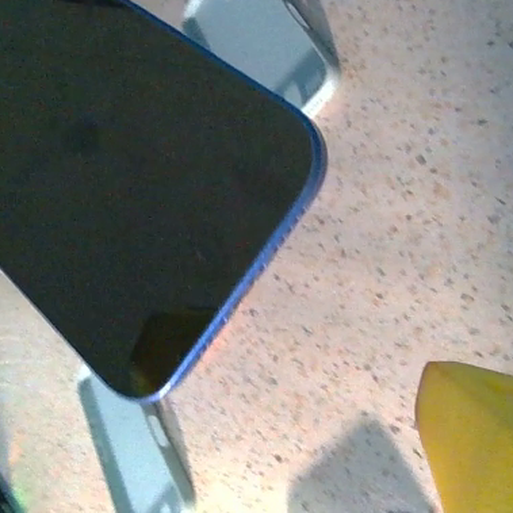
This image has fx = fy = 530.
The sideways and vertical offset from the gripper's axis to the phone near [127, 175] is 16 mm to the left and 26 mm up.
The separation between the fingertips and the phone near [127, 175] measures 46 mm.
